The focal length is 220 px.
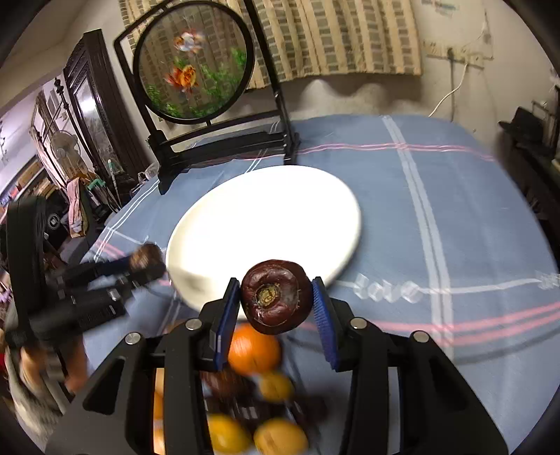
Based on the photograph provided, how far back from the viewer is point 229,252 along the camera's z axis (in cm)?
27.9

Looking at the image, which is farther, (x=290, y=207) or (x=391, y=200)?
(x=290, y=207)

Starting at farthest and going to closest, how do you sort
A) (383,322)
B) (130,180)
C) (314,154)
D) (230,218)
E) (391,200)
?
(130,180) > (314,154) > (230,218) > (391,200) > (383,322)

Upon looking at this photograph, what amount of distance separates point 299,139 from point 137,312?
468 mm

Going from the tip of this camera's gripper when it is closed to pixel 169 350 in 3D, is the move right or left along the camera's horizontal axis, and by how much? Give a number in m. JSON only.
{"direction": "left", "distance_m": 0.038}

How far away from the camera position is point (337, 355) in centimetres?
6.4

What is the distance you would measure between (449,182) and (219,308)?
340 mm

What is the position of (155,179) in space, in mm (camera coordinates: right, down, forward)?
(-366, -149, 559)

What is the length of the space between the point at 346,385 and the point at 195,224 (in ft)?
0.97

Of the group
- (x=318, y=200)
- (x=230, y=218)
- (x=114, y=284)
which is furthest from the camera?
(x=230, y=218)

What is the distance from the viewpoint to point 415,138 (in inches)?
13.48

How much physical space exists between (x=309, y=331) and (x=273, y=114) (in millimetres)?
381

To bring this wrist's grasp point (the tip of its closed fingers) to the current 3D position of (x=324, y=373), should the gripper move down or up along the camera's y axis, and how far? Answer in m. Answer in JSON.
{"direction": "down", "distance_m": 0.087}

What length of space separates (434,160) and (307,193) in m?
0.24

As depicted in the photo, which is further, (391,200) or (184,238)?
(184,238)

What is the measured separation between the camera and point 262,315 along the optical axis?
103mm

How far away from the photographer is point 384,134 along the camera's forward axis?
380mm

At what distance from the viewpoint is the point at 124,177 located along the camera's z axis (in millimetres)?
1350

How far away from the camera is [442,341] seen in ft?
0.42

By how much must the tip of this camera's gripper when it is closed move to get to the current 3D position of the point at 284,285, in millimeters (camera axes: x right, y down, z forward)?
(2, -8, -23)

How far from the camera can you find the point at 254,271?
0.11 meters

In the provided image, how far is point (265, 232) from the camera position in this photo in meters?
0.29

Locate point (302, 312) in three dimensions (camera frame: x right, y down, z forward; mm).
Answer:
(13, 42, 103)

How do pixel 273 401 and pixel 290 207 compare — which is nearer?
pixel 273 401

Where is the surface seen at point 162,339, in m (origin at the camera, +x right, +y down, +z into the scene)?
(-0.045, 0.044, 0.068)

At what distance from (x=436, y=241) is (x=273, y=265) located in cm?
20.0

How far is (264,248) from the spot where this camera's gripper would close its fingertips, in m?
0.14
